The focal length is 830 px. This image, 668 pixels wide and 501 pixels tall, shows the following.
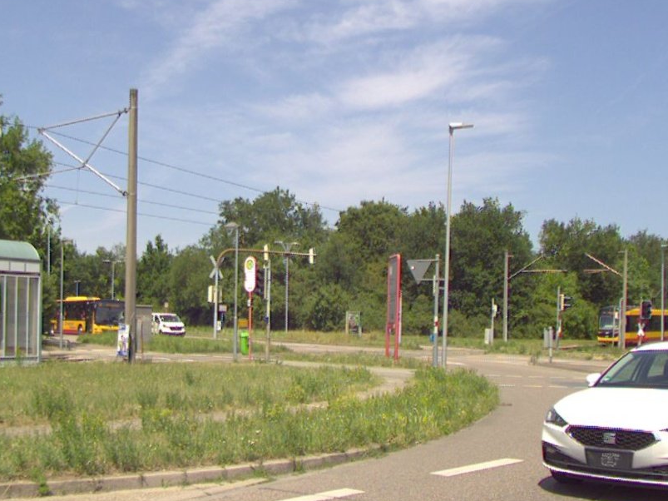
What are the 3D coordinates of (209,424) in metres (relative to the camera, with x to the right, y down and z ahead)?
(-1.60, 2.13, 10.36)

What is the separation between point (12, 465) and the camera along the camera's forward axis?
7090 millimetres

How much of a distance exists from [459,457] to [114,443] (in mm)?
4560

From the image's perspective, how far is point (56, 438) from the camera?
8681 millimetres

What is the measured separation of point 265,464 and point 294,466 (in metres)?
0.47

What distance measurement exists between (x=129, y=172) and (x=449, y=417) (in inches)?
490

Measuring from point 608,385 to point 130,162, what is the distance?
54.0 feet

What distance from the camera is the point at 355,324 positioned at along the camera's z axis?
233 ft

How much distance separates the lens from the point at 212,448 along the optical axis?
8.80 m

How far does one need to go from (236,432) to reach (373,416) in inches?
96.1

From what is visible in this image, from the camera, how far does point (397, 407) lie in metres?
12.0

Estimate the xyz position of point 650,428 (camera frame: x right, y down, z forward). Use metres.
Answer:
(2.78, 1.55, 7.75)

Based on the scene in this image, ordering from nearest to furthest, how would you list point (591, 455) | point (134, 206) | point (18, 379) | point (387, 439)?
point (591, 455), point (387, 439), point (18, 379), point (134, 206)

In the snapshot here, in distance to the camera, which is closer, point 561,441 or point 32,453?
point 32,453

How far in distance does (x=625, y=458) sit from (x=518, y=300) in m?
62.3

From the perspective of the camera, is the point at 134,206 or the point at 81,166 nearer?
the point at 134,206

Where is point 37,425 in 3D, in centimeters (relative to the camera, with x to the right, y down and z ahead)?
(-379, 214, 1002)

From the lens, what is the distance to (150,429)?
971cm

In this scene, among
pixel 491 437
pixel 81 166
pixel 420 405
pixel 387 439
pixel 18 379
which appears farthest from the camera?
pixel 81 166

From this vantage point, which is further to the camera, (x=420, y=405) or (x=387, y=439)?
(x=420, y=405)

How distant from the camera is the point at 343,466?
9.39m

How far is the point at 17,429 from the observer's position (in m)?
9.88

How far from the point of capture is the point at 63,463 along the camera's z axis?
7455mm
